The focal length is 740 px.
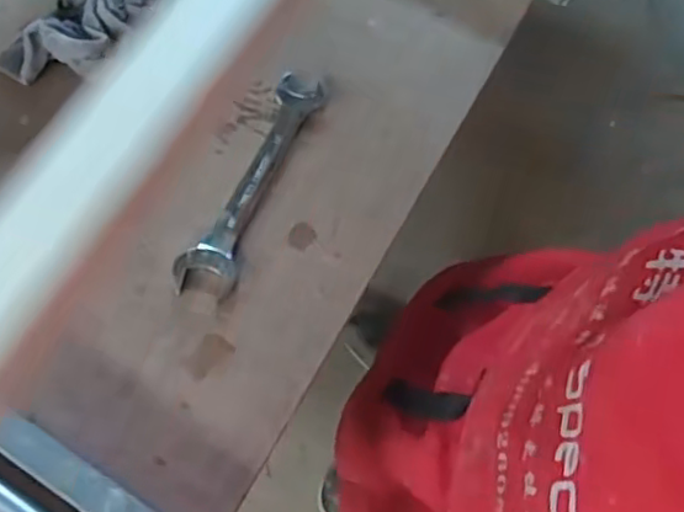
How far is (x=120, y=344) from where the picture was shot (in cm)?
63.5

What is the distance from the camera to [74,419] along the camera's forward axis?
610 millimetres

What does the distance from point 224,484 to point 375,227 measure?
0.26 metres

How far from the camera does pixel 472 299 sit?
782mm

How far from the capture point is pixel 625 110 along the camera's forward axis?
1.71 metres

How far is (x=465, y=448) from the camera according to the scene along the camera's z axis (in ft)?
1.80

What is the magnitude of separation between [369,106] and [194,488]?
38.4cm

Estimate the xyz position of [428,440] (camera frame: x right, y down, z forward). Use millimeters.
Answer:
(68, 148, 648)

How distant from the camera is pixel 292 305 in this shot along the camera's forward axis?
2.178 feet

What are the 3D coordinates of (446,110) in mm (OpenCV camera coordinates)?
(103, -149, 743)

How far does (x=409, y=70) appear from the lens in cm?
75.6

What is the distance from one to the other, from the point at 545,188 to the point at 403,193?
1.12m

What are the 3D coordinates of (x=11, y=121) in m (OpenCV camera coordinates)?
(-0.322, -0.131, 0.686)

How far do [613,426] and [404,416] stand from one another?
359 mm

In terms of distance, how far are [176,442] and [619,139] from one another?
139.6cm

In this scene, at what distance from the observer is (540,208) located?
1.75 m

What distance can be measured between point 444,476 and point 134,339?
0.28m

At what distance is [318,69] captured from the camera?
0.73 m
